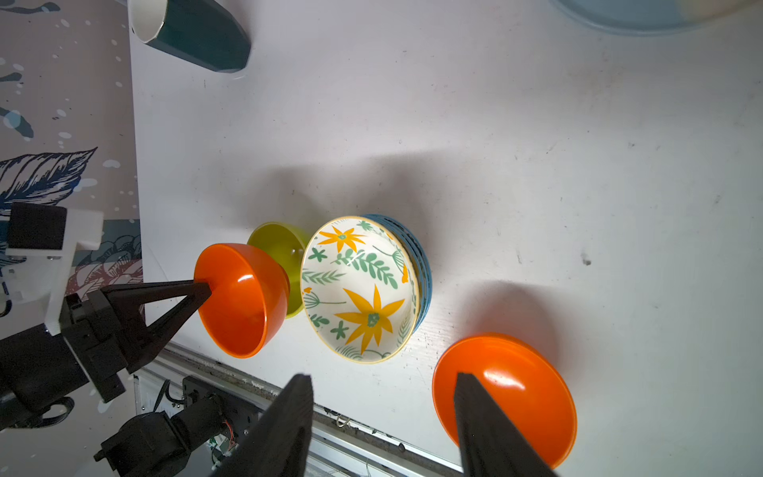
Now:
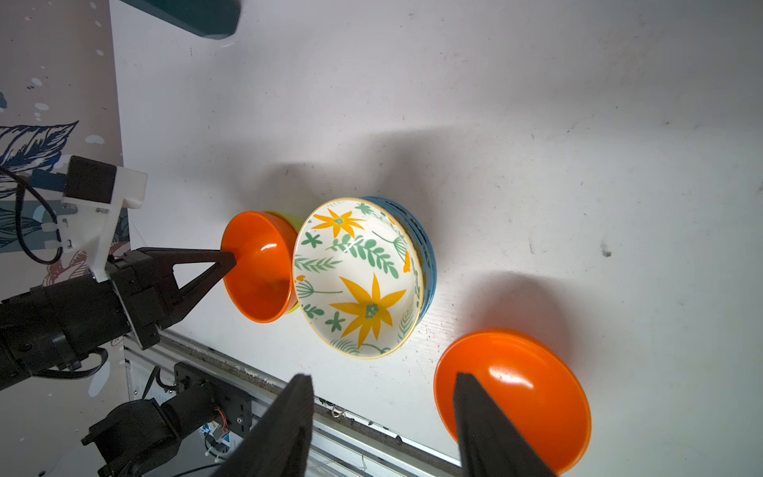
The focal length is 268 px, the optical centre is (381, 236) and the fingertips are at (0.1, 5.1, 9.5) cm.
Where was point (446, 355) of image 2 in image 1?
[443, 358]
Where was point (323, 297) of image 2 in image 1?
[328, 307]
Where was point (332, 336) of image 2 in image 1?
[337, 344]
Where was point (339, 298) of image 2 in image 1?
[343, 308]
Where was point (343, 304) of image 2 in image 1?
[346, 314]
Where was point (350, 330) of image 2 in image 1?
[354, 338]
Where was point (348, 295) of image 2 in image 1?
[351, 305]
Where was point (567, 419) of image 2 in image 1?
[556, 418]
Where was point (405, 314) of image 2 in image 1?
[404, 321]
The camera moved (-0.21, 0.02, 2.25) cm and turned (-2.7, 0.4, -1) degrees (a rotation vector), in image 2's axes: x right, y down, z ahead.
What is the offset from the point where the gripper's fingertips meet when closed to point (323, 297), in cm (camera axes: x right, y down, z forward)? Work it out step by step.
In image 1: (328, 307)
Lens distortion: small
Corrected for the turn = (328, 307) rotated by (2.7, -0.4, 1) degrees = (326, 293)
Shift in y = 293 - 297 = -4 px, too small to triangulate
Depth ~ 25.3 cm
Right of the camera ~ -5.4 cm
Down from the camera ~ 5.4 cm
From the fingertips = (right, down, depth) - fingertips = (-5.4, 5.4, 25.3) - (0.1, 5.1, 9.5) = (-5.5, 0.3, 15.8) cm
Between the fingers? no
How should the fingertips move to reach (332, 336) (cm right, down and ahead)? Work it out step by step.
In image 1: (337, 344)
Lens distortion: small
Corrected for the turn = (337, 344) rotated by (2.7, -0.4, 1) degrees = (334, 329)
Shift in y = 329 - 336 = -7 px, too small to triangulate
Depth ~ 23.3 cm
Right of the camera ~ -4.3 cm
Down from the camera ~ 8.1 cm
From the fingertips = (right, down, depth) - fingertips = (-4.3, 8.1, 23.3) - (0.1, 5.1, 9.5) = (-4.4, 3.0, 13.8) cm
Between the fingers? no
